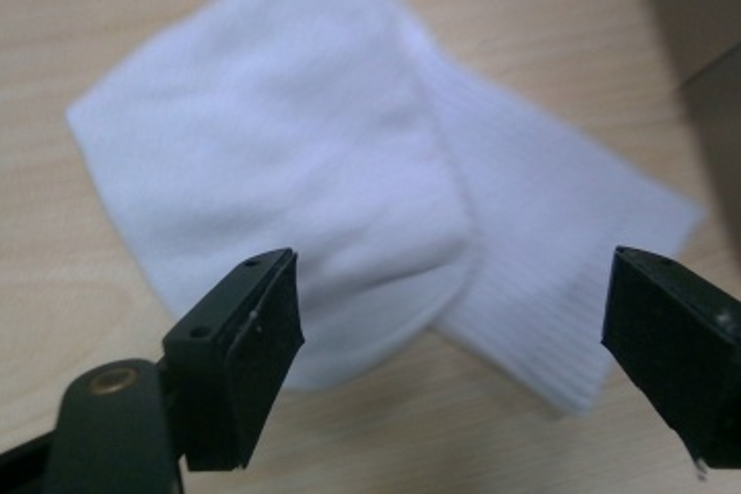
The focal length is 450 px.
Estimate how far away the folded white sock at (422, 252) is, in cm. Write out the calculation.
Physical size ~ 16.8 cm
Edge pixels: (134, 51), (604, 379)
Size in pixels = sqrt((604 - 134)**2 + (379 - 51)**2) = 573 px
Depth = focal length * physical size / size in pixels = 450 * 16.8 / 573 = 13.2 cm
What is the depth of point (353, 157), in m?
0.13
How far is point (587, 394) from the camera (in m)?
0.13
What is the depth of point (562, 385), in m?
0.13
